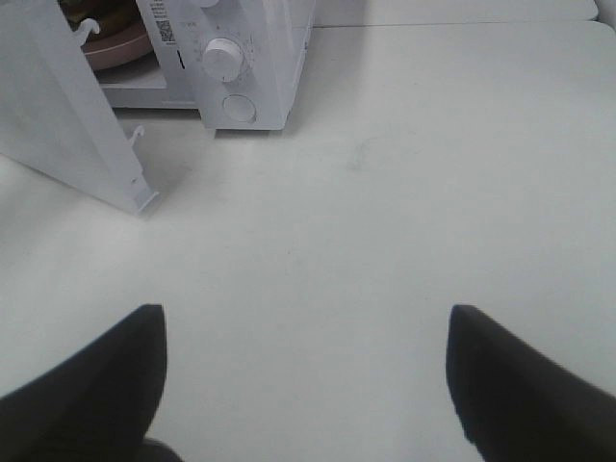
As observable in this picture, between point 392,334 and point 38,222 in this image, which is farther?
point 38,222

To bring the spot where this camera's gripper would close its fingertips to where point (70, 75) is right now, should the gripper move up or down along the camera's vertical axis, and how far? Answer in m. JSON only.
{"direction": "up", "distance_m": 0.131}

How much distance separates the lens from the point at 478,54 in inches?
24.42

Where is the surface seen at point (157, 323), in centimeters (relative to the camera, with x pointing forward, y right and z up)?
(10.9, -3.4, -2.5)

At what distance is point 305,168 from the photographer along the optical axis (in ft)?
1.669

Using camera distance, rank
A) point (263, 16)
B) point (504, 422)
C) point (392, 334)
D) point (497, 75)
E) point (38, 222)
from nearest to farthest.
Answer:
point (504, 422)
point (392, 334)
point (263, 16)
point (38, 222)
point (497, 75)

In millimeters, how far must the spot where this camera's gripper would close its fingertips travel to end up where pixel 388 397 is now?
251

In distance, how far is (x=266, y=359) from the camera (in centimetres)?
37.2

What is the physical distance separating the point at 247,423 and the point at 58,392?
0.291 metres

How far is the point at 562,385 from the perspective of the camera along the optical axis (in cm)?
8.3

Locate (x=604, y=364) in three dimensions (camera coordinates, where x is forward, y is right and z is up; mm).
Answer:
(344, 211, -108)

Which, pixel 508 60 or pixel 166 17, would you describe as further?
pixel 508 60

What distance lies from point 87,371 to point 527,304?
1.206ft

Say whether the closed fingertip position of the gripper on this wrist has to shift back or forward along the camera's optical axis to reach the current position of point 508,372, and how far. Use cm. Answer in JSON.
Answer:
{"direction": "back", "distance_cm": 2.9}

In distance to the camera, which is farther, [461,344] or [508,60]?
[508,60]

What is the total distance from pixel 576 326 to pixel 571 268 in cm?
5.5

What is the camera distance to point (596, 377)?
1.112 ft

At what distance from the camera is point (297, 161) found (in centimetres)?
51.8

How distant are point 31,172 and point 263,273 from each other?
0.311 m

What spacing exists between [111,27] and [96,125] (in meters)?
0.288

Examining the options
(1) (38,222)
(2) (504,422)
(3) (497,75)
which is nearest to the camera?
(2) (504,422)

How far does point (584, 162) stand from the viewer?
1.573 ft

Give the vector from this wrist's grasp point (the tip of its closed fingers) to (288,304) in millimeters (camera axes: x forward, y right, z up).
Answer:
(281, -17, -46)

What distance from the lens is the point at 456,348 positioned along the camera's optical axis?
4.52 inches

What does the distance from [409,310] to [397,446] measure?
4.06 inches

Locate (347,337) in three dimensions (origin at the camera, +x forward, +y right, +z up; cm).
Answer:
(37.7, 3.1, -9.8)

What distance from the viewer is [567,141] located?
0.500 meters
